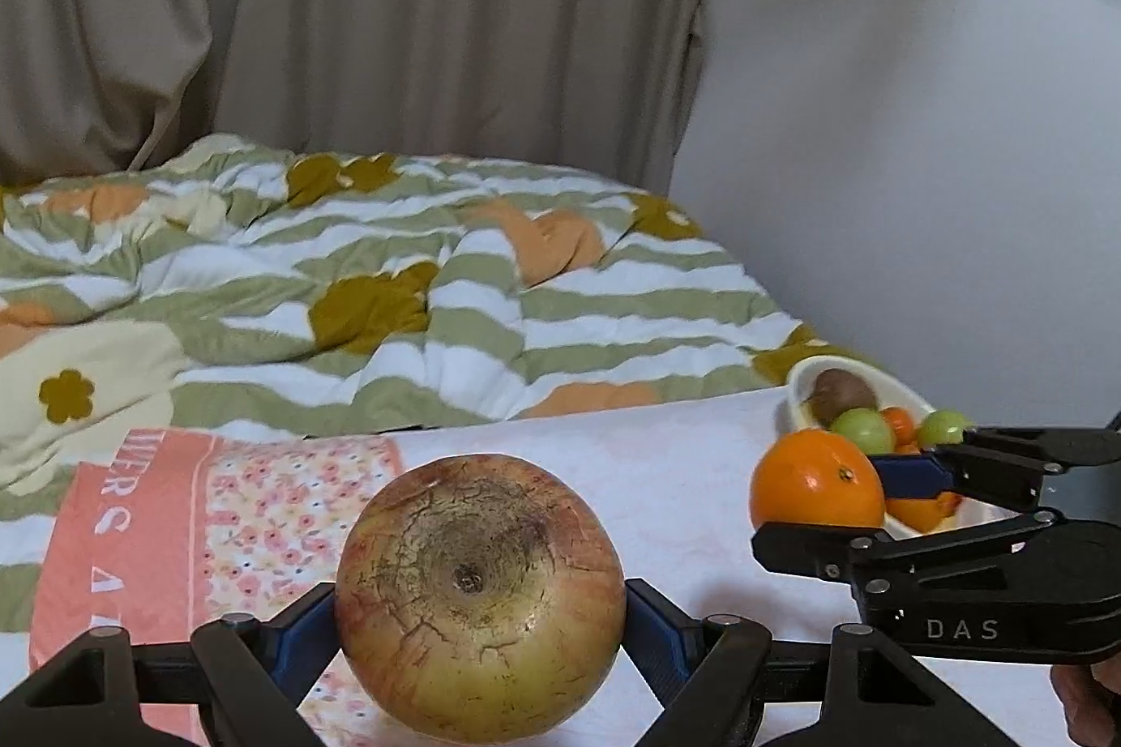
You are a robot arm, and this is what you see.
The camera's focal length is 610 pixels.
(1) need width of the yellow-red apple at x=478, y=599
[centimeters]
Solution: around 6.3 cm
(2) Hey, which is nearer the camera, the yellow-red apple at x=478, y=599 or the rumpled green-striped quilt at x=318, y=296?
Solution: the yellow-red apple
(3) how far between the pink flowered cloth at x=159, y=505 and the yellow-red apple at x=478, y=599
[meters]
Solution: around 0.233 m
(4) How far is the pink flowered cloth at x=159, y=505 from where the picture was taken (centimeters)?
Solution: around 28.2 cm
